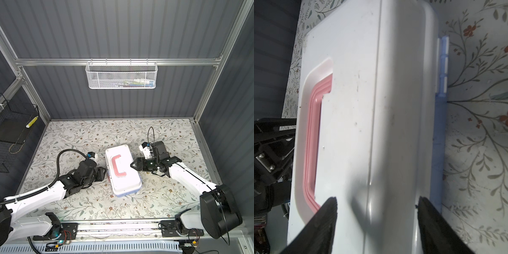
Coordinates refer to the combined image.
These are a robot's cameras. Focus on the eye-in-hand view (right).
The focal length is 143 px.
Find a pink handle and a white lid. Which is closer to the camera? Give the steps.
Pink handle: at (311, 142), depth ≈ 14.9 cm
White lid: at (353, 110), depth ≈ 9.3 cm
Compare the depths: 9.3 < 14.9
Closer: white lid
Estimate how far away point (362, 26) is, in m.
0.092
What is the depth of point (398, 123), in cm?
8.1
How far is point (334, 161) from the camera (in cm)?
10.5
